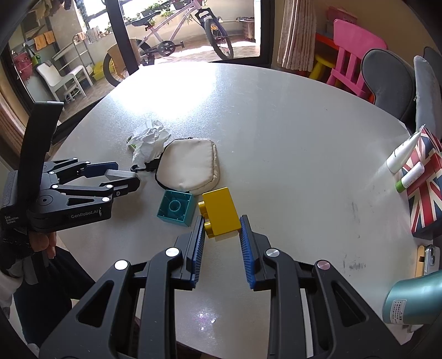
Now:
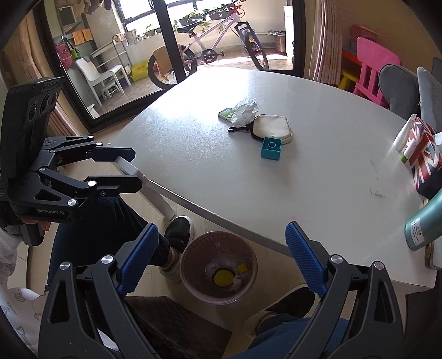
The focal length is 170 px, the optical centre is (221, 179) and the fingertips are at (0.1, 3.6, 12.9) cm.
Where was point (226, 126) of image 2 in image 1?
[132, 162]
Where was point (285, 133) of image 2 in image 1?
[204, 177]
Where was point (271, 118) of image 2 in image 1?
[189, 145]
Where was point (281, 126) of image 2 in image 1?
[200, 162]
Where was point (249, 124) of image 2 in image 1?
[153, 162]
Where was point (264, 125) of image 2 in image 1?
[175, 161]
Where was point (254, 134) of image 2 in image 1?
[157, 180]
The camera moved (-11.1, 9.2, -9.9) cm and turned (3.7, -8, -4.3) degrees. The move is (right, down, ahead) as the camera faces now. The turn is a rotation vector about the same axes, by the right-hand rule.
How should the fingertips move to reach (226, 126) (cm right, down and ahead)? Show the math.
In image 1: (132, 162)
Lens distortion: too large to triangulate
Depth by eye ≈ 34.8 cm
Right of the camera ≈ 1.2 cm
Down from the camera ≈ -11.0 cm
Offset = (right, down, depth) - fingertips = (1.2, -11.0, 34.8) - (0.1, 3.6, 12.9) = (1.1, -14.6, 21.9) cm
Would closing now pinch that exact spot? no
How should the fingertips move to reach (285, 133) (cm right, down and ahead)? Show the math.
In image 1: (204, 177)
Lens distortion: too large to triangulate
Depth by eye ≈ 28.6 cm
Right of the camera ≈ 11.7 cm
Down from the camera ≈ -8.2 cm
Offset = (right, down, depth) - fingertips = (11.7, -8.2, 28.6) - (0.1, 3.6, 12.9) = (11.6, -11.8, 15.7) cm
Would closing now pinch that exact spot? no
